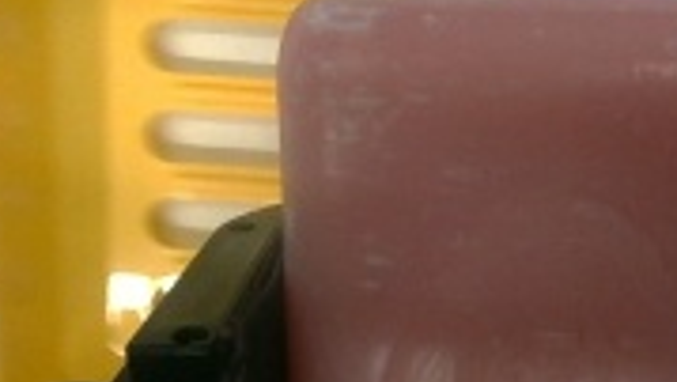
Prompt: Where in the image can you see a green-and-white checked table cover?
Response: not in the image

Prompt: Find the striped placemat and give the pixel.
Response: not visible

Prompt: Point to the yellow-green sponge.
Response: yellow-green sponge not found

